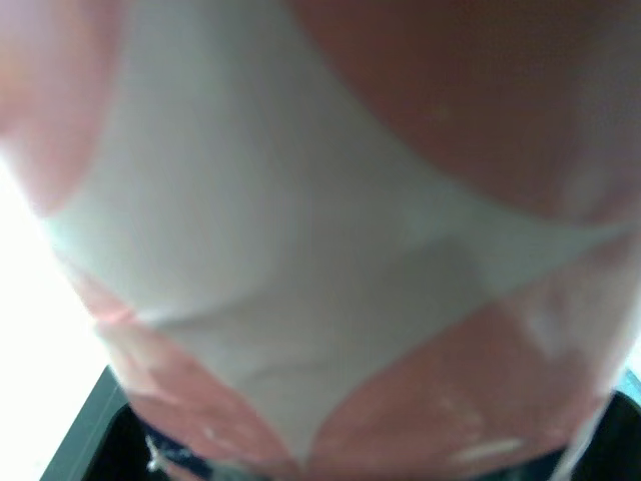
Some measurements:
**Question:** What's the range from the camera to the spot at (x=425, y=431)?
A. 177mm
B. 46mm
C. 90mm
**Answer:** C.

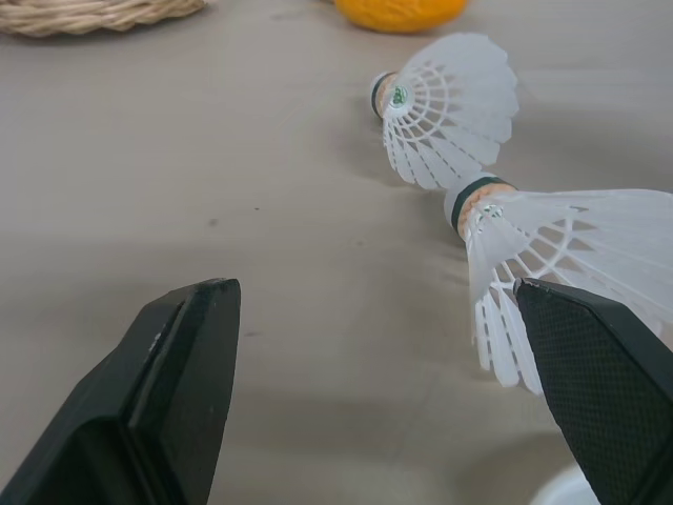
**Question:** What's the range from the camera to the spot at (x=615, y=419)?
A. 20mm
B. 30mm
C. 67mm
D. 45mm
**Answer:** C.

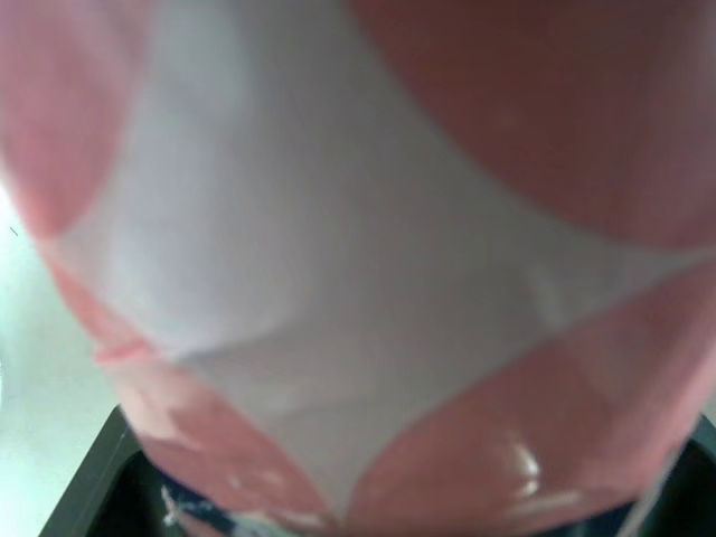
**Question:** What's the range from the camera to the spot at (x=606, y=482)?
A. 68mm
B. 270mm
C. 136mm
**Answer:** A.

